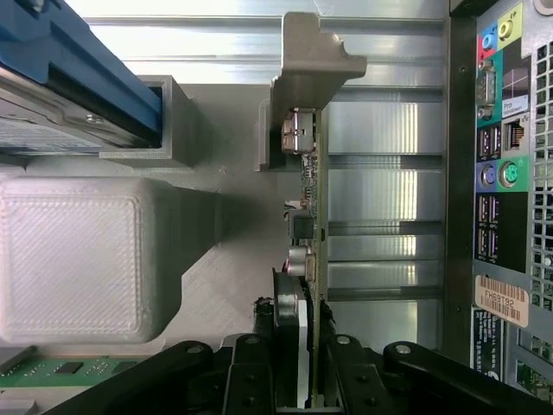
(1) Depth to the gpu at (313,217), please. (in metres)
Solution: 0.132 m
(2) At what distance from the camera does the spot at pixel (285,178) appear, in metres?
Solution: 0.196 m
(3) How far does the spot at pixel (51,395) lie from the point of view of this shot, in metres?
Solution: 0.195 m
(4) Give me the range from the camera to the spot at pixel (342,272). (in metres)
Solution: 0.204 m
